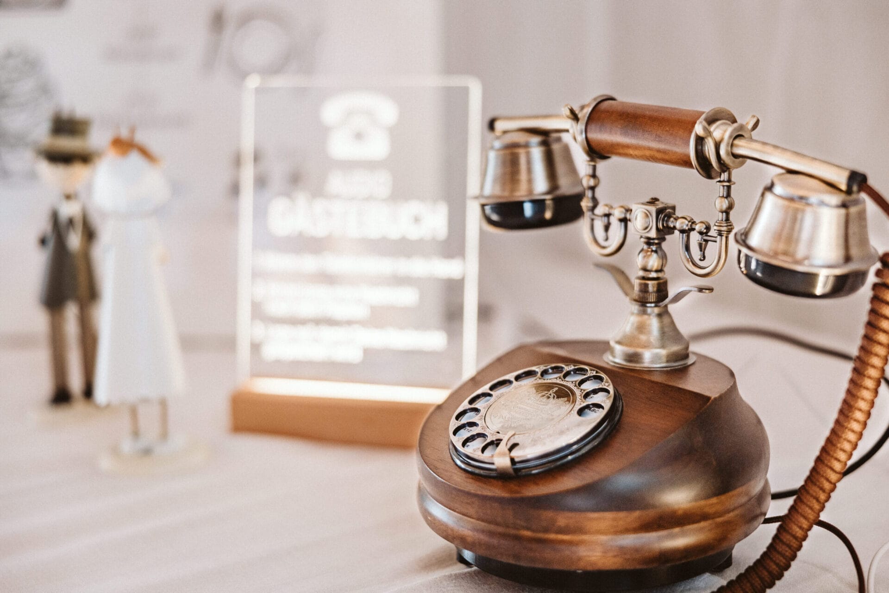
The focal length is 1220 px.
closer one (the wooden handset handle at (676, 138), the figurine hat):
wooden handset handle
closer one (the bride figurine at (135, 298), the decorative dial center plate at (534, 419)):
decorative dial center plate
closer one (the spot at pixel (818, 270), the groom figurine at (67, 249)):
spot at pixel (818, 270)
